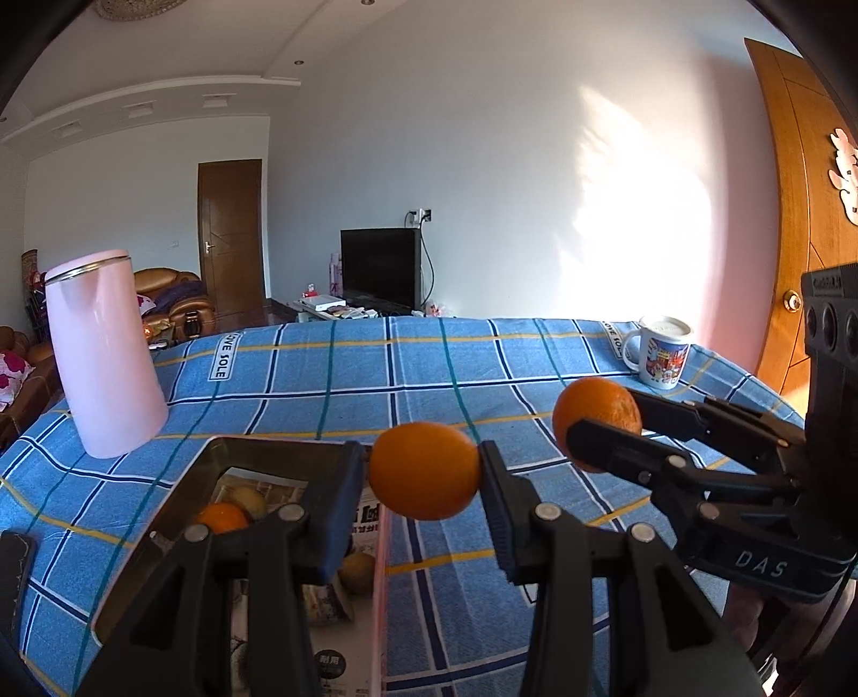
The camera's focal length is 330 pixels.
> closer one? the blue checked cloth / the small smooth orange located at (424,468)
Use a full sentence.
Of the blue checked cloth and the small smooth orange located at (424,468), the one in front from the camera's view is the small smooth orange.
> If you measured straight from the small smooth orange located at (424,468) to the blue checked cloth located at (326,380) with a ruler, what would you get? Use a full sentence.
The 3D distance between the small smooth orange located at (424,468) and the blue checked cloth located at (326,380) comes to 319 millimetres.
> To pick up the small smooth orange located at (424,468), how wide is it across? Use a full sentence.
The true width of the small smooth orange located at (424,468) is 37 millimetres.
